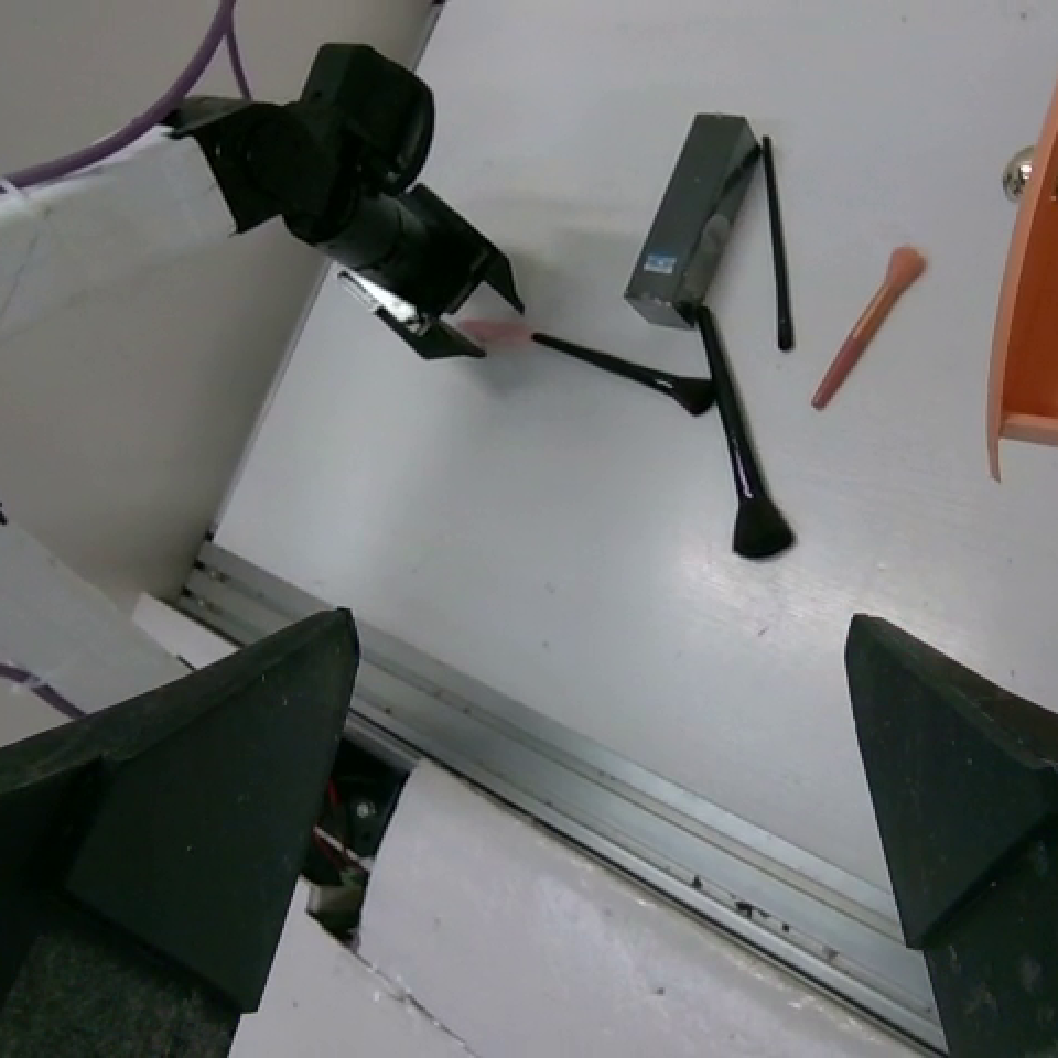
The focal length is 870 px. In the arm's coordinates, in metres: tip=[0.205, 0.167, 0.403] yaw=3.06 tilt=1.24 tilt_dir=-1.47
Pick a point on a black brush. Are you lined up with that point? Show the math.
Black brush: at (765, 534)
Going straight down, the gripper lands at: (966, 755)
Offset right in the picture ≈ -0.104 m
Offset up in the picture ≈ 0.139 m
Picture right, in the arm's axes = (cos(yaw), sin(yaw)) = (cos(3.06), sin(3.06)) = (-0.997, 0.082)
Picture up, in the arm's axes = (-sin(yaw), cos(yaw)) = (-0.082, -0.997)
Move = offset right · picture right + offset up · picture up = -0.104 · (-0.997, 0.082) + 0.139 · (-0.082, -0.997) = (0.092, -0.147) m
Target = tip + move = (0.205, 0.167) + (0.092, -0.147) = (0.297, 0.020) m
Length of the move = √(0.092² + (-0.147)²) = 0.173 m
Lined up (within 0.02 m)? 0.173 ≥ 0.02, so no
